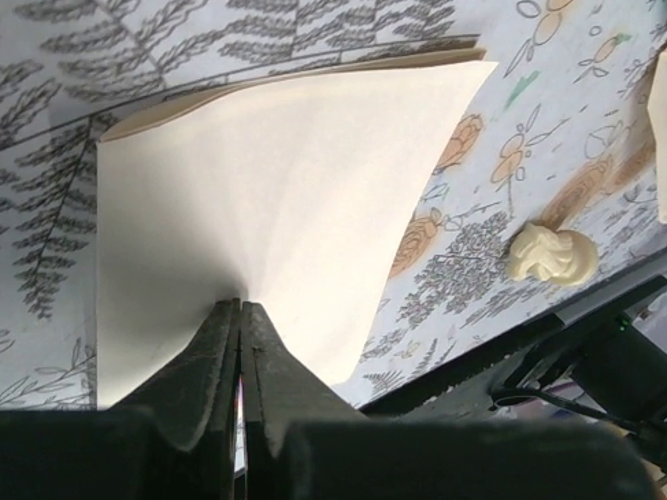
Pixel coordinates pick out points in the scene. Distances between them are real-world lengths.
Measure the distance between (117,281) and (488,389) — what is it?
0.356m

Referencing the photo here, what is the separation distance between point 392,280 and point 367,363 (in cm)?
5.8

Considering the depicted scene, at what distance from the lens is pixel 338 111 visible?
4.77 inches

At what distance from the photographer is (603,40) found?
0.580ft

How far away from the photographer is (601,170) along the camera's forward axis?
25.8 centimetres

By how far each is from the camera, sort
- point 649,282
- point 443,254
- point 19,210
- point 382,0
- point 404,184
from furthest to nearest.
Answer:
1. point 649,282
2. point 443,254
3. point 404,184
4. point 382,0
5. point 19,210

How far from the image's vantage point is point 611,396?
0.472 m

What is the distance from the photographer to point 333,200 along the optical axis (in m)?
0.143

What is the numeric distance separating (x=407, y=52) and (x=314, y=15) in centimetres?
3.0

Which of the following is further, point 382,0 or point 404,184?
point 404,184

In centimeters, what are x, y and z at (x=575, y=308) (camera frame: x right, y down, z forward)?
(16.6, 4.1, 43.8)

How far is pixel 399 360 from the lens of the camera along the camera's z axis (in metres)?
0.268

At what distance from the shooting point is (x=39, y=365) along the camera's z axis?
0.117 metres

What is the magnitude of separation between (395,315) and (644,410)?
1.036 ft

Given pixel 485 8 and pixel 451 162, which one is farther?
pixel 451 162

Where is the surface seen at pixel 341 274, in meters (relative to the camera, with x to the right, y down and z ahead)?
(0.002, 0.007, 0.171)

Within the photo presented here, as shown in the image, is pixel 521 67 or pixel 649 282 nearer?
pixel 521 67

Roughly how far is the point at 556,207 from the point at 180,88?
7.77 inches

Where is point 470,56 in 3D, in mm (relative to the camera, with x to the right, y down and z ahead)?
(31, -44, 139)

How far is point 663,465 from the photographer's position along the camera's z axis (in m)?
0.440

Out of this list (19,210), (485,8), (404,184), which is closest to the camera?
(19,210)

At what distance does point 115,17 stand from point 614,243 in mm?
343

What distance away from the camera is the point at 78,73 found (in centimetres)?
8.0
